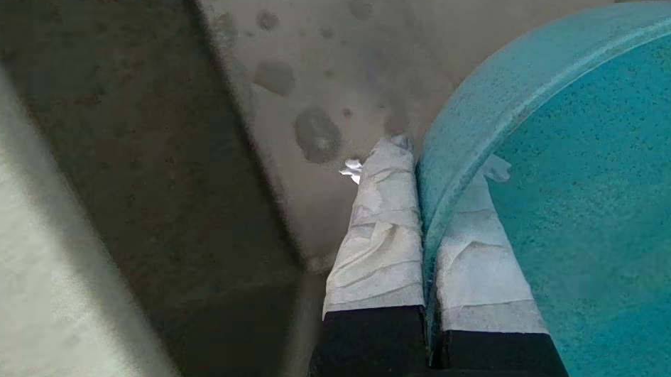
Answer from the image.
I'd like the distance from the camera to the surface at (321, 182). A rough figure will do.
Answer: It's roughly 37 centimeters from the lens.
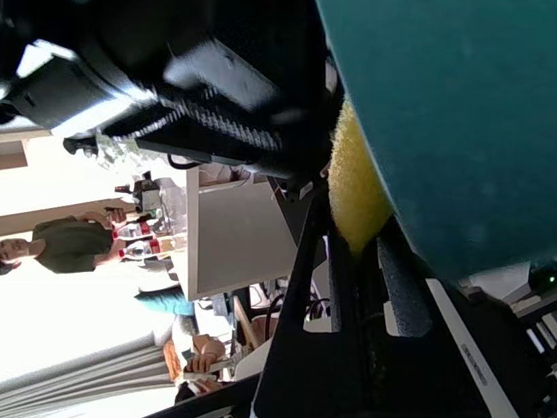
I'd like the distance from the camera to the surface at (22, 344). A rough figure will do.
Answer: It's roughly 385 centimeters from the lens.
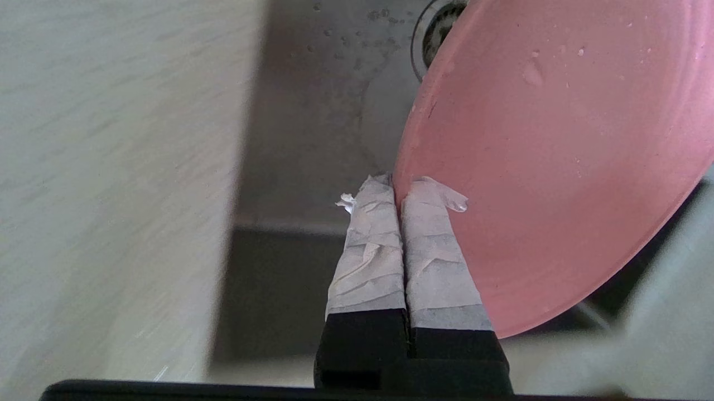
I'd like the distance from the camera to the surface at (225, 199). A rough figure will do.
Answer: It's roughly 20 centimeters from the lens.
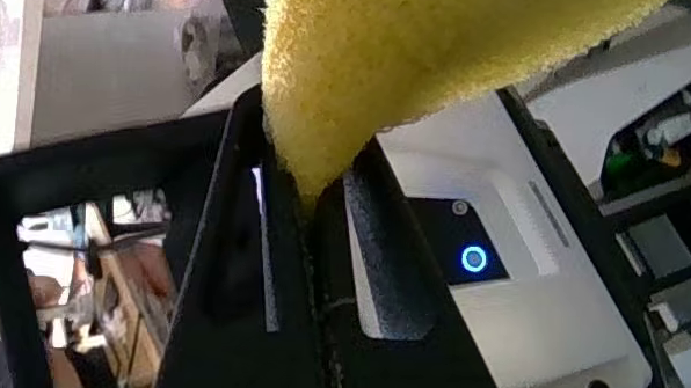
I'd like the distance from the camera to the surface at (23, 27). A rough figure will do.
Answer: It's roughly 132 centimeters from the lens.
